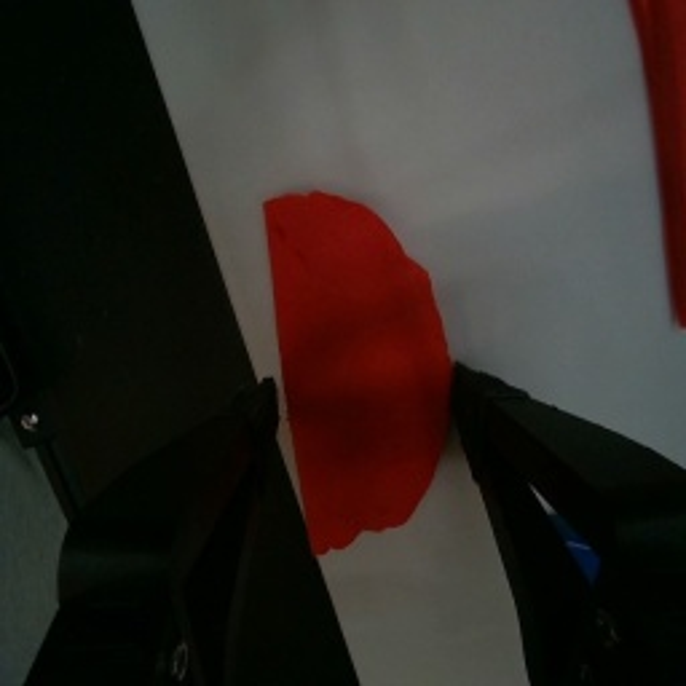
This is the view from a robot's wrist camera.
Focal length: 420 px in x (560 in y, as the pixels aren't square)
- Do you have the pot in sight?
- No.
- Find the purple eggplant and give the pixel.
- I don't see the purple eggplant anywhere in the frame.
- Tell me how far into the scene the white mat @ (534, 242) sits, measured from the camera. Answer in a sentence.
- Looking through the camera, the white mat @ (534, 242) is about 14.4cm away.
